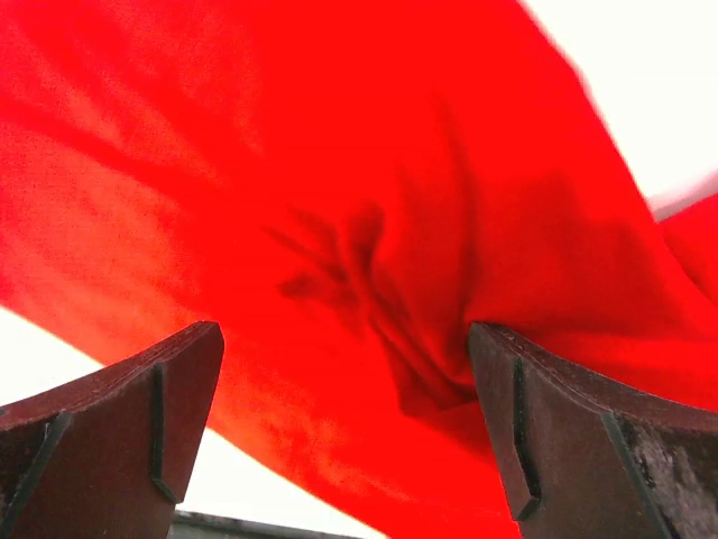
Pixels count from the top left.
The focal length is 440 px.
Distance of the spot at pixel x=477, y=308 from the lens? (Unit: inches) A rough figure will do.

5 inches

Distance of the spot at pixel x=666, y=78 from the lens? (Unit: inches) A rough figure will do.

4 inches

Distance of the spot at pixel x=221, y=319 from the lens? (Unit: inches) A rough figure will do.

7 inches

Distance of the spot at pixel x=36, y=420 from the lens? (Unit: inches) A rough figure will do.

3 inches

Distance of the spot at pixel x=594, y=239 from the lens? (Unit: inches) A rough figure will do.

5 inches

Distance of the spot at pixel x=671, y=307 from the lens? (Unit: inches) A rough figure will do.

5 inches

